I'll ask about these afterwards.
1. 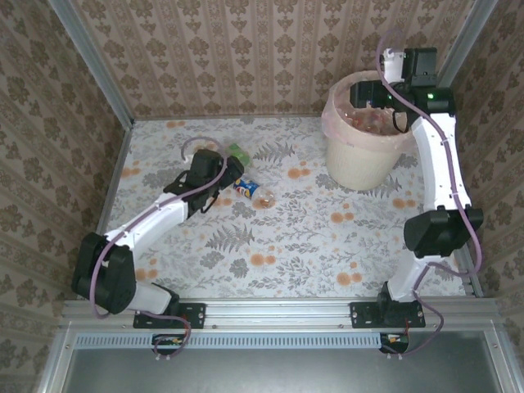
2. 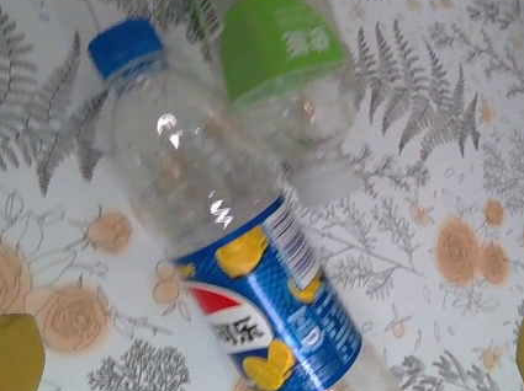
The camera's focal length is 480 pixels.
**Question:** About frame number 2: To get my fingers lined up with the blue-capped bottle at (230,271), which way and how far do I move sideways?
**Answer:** left 0.018m

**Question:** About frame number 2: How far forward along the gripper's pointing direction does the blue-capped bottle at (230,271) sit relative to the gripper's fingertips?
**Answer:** 0.081m

